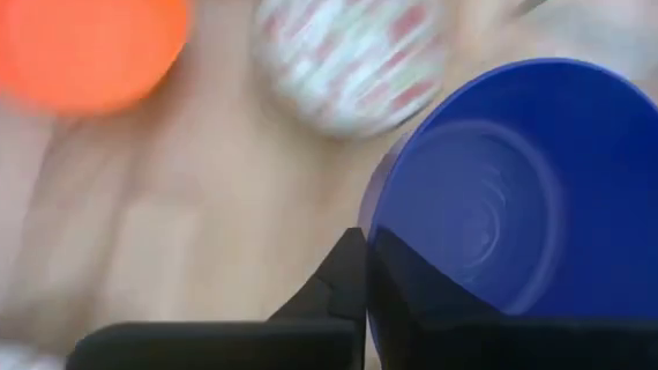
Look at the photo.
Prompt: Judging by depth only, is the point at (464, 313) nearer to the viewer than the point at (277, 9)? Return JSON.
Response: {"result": true}

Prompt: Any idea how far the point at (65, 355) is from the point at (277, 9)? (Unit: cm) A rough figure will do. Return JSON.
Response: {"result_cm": 26}

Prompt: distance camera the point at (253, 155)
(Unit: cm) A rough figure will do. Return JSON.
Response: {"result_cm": 27}

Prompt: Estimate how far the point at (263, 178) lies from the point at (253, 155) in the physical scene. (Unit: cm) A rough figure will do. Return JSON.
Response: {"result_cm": 2}

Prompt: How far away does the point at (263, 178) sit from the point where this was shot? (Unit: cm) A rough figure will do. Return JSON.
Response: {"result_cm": 27}

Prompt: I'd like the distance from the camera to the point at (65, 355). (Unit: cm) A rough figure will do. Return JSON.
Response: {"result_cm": 22}

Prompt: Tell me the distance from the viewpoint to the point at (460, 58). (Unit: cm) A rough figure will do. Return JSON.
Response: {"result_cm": 33}

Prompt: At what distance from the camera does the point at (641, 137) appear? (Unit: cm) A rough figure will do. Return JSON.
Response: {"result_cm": 13}

